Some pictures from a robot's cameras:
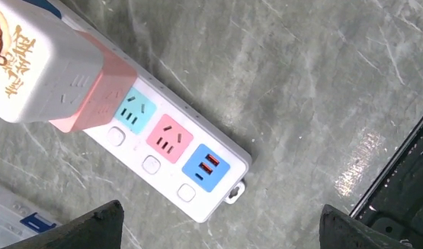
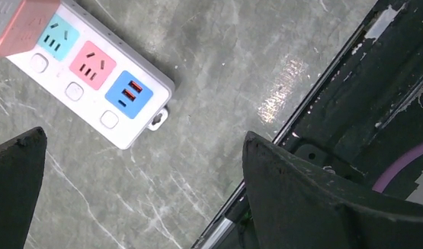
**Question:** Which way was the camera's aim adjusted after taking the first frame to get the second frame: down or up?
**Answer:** down

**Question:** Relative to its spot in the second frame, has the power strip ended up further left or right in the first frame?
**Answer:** right

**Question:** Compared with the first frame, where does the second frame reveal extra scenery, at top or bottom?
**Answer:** bottom

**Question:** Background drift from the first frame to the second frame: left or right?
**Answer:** left

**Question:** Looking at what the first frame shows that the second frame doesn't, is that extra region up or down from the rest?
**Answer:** up

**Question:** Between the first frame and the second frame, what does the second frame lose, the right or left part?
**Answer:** left

